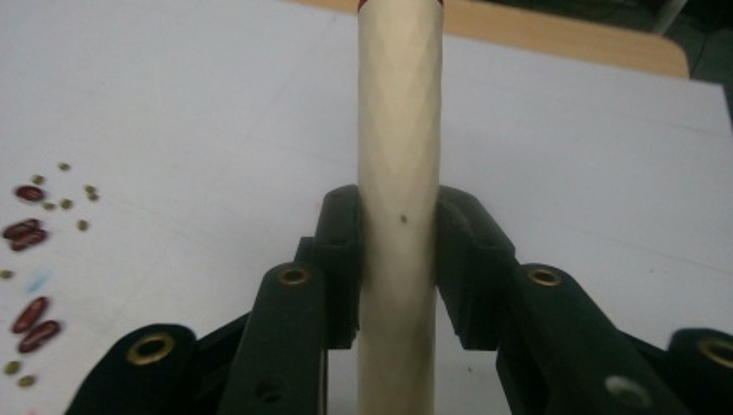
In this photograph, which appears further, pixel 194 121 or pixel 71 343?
pixel 194 121

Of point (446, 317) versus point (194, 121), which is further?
point (194, 121)

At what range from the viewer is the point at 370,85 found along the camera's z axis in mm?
89

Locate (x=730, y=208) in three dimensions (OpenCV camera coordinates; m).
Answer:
(0.201, 0.001, 0.206)

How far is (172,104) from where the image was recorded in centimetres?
24.5

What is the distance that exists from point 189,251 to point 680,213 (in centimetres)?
26.1

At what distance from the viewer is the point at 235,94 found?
0.25m

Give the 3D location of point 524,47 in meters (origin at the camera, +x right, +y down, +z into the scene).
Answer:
(0.133, -0.134, 0.314)

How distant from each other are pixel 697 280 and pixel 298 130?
0.742 feet

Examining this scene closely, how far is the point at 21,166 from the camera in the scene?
21.4 cm

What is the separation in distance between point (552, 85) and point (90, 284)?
0.30 meters

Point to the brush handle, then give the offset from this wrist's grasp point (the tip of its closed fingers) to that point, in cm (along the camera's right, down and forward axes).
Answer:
[398,130], offset (-0.1, -2.4, -2.4)

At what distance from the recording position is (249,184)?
21.0 centimetres

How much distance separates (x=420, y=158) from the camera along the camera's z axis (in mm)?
90

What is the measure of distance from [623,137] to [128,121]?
312 mm

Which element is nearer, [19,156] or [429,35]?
[429,35]

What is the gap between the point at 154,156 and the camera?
0.22 m

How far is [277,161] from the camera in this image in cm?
21.9
